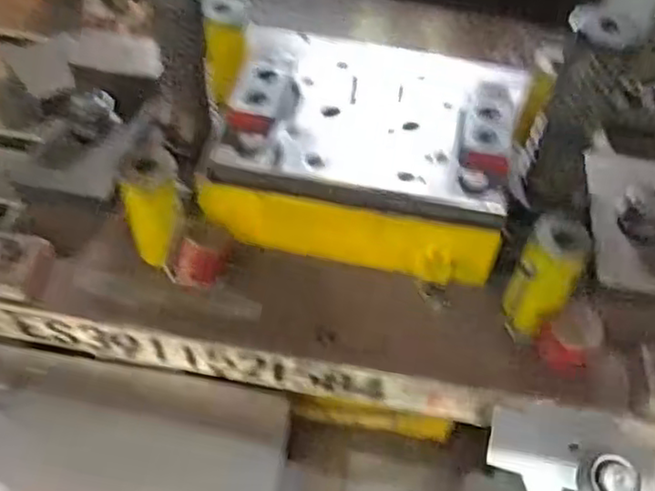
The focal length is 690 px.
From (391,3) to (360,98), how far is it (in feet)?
3.322

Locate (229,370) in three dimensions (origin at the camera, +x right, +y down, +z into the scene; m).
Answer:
(-0.077, 0.098, 0.542)

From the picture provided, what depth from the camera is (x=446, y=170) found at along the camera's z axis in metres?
0.526

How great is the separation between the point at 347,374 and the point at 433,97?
239 mm

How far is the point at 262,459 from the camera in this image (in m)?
0.613

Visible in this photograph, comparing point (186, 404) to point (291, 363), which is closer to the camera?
point (291, 363)

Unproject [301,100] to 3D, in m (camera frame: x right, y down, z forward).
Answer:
(-0.020, -0.118, 0.566)

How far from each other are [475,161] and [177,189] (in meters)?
0.227

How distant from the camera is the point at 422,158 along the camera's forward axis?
0.535 m

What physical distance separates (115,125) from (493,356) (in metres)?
0.390

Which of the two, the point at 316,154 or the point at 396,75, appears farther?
the point at 396,75

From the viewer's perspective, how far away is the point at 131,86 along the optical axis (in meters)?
0.668

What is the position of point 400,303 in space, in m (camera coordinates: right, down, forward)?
(0.058, 0.046, 0.545)

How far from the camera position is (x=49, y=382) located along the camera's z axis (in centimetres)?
54.3

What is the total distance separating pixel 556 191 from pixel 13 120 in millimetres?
640

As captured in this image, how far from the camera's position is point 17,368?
536mm

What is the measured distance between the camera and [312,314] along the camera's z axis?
21.22 inches

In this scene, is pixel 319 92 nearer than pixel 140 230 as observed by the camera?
No

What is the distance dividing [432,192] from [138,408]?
0.305 metres

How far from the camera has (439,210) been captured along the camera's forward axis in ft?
1.714

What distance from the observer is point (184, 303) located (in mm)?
544
